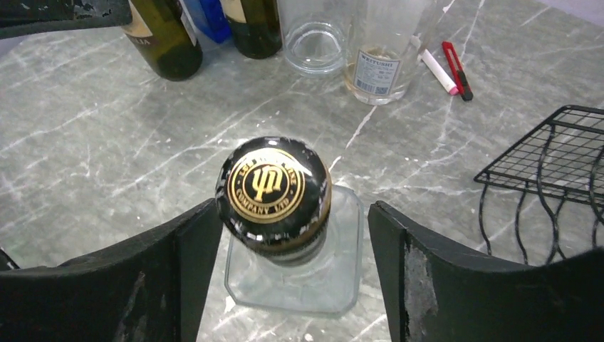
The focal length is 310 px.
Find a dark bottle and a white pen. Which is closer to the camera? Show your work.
Dark bottle: at (273, 185), depth ≈ 7.2 cm
White pen: at (447, 83), depth ≈ 40.1 cm
Depths: 7.2 < 40.1
Answer: dark bottle
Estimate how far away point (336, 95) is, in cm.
41.2
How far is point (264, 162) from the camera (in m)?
0.075
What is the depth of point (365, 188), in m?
0.362
